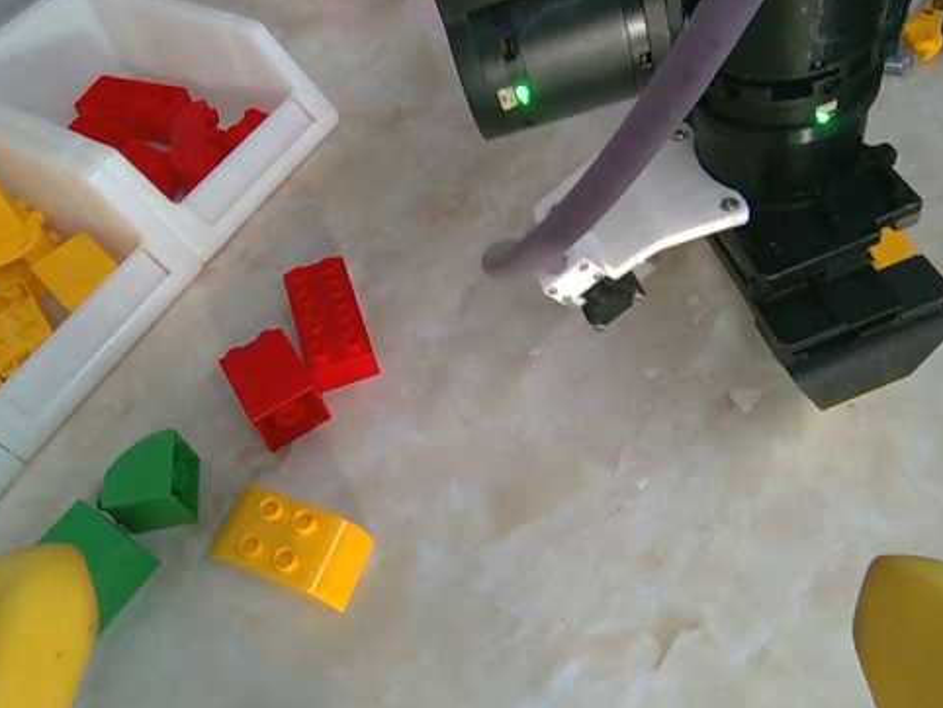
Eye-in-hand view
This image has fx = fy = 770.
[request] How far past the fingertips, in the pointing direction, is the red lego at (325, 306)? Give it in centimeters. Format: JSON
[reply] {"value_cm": 26.5}
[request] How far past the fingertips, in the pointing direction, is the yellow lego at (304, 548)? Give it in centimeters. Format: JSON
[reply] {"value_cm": 16.3}
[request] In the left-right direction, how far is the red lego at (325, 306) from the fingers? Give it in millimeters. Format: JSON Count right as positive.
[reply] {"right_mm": -71}
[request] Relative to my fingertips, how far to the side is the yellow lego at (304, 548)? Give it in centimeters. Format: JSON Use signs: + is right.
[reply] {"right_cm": -6.6}
